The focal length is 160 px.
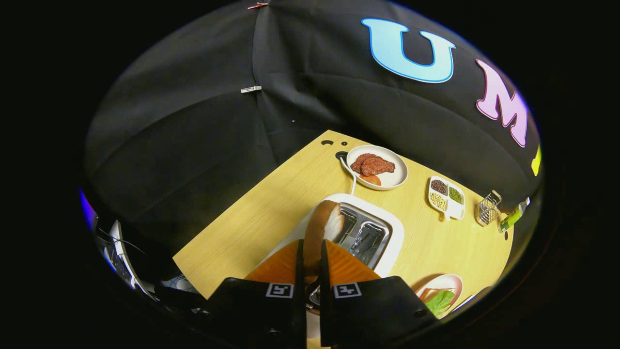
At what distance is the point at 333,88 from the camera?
52.7 centimetres

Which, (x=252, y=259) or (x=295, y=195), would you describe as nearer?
(x=252, y=259)

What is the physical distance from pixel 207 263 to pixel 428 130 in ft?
2.655

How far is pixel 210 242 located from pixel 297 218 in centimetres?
23.4

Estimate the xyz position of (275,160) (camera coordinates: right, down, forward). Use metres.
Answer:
(-0.229, -0.136, 0.899)

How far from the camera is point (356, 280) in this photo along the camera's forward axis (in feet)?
0.247

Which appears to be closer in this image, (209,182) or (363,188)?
(363,188)

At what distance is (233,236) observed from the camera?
32.1cm

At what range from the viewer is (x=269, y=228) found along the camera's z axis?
0.341 meters

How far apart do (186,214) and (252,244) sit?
519 millimetres

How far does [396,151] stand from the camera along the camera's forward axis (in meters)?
0.578

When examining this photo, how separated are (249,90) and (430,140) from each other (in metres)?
0.785

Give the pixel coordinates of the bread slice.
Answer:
(323, 228)

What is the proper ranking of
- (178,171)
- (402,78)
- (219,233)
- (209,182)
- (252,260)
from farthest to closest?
(209,182) → (178,171) → (402,78) → (219,233) → (252,260)

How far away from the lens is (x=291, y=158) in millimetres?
530

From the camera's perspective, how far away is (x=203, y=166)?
0.557 meters

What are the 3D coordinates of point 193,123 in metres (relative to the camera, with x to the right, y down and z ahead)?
(-0.461, -0.251, 0.432)

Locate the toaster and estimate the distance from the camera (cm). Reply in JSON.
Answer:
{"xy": [382, 228], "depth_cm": 16.7}

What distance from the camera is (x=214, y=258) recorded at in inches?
10.73
